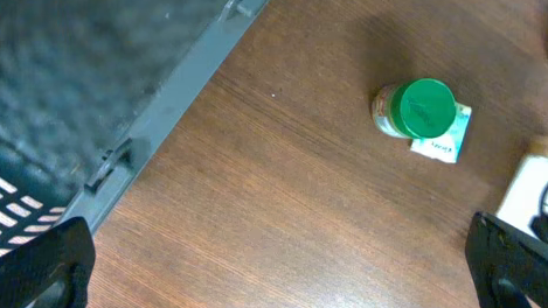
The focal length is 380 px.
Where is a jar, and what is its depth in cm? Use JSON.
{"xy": [415, 111], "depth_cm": 40.6}
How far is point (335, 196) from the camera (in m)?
0.473
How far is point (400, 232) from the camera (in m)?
0.484
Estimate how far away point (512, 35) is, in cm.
52.5
